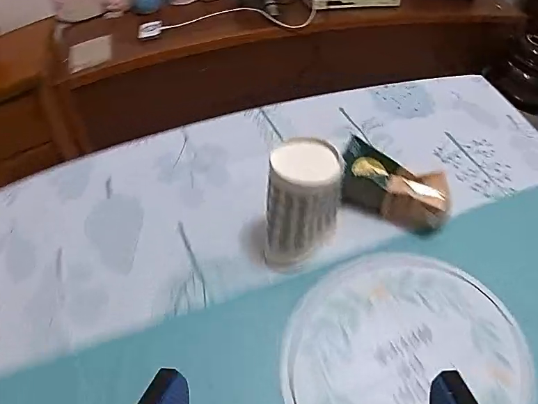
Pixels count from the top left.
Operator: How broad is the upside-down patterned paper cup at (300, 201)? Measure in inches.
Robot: 2.3 in.
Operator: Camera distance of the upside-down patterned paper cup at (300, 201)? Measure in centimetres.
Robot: 30.7 cm.
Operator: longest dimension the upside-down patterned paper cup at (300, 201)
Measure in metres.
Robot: 0.100 m.
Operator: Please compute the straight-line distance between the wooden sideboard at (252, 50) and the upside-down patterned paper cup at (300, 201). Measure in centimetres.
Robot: 104.9 cm.
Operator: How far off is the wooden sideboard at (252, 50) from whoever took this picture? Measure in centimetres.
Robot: 116.2 cm.
